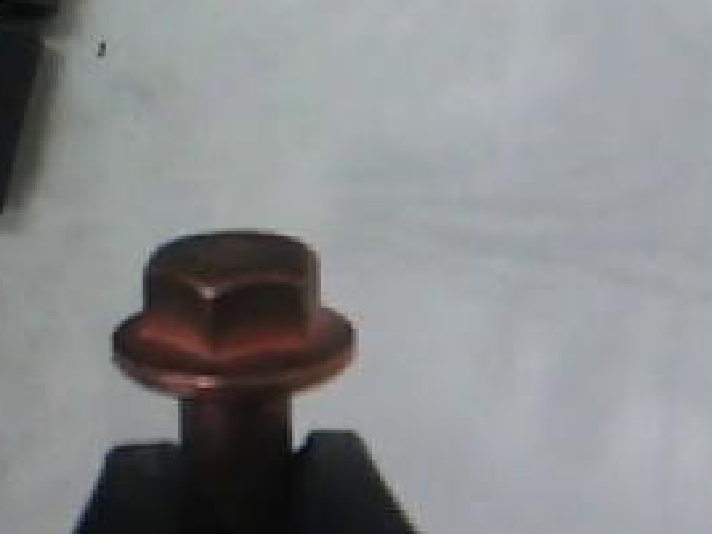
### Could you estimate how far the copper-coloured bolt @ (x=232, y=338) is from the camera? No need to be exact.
0.10 meters

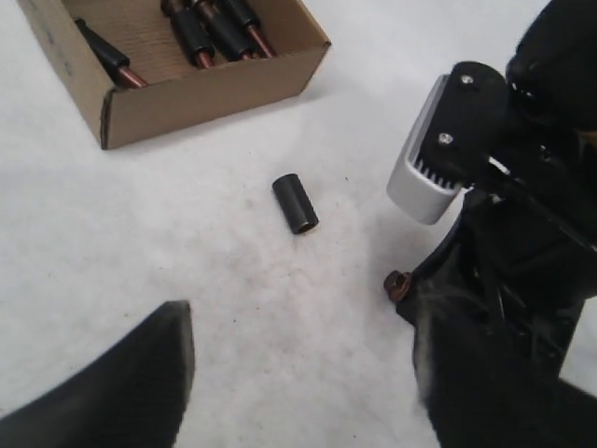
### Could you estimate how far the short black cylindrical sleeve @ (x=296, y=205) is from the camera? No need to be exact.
0.28 meters

